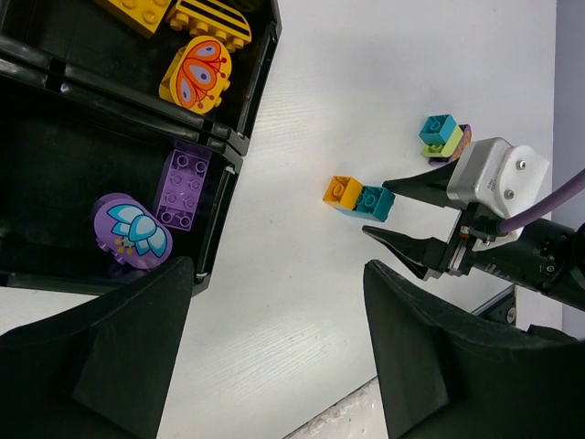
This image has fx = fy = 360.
<question>distance from point 220,231 to point 309,97? Give it in inches.</question>
<answer>6.8 inches</answer>
<question>How far into the scene is point 220,231, counting from the camera? Give it in inches.</question>
<answer>12.0 inches</answer>
<question>Estimate the distance between the camera and point 309,97. Give it in inches.</question>
<answer>14.6 inches</answer>
<question>i need the depth for point 106,425
Give it in inches.</question>
<answer>3.3 inches</answer>
<question>For this image, determine the depth of point 552,98. Give it in inches.</question>
<answer>24.5 inches</answer>
